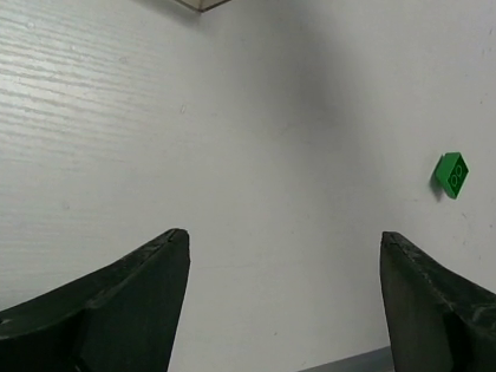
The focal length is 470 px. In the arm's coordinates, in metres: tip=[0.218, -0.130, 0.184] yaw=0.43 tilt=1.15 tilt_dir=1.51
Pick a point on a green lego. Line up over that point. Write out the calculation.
Green lego: at (451, 171)
Where the gripper would land: (75, 227)
Gap right in the picture ≈ 0.405 m
Gap up in the picture ≈ 0.057 m
Picture right, in the arm's axes = (cos(yaw), sin(yaw)) = (cos(0.43), sin(0.43)) = (0.909, 0.417)
Picture up, in the arm's axes = (-sin(yaw), cos(yaw)) = (-0.417, 0.909)
Move = gap right × picture right + gap up × picture up = 0.405 × (0.909, 0.417) + 0.057 × (-0.417, 0.909) = (0.344, 0.221) m
Goal = tip + move = (0.218, -0.130) + (0.344, 0.221) = (0.562, 0.091) m
Distance to move = √(0.344² + 0.221²) = 0.409 m
Lined up before the move (within 0.02 m)? 0.409 ≥ 0.02, so no
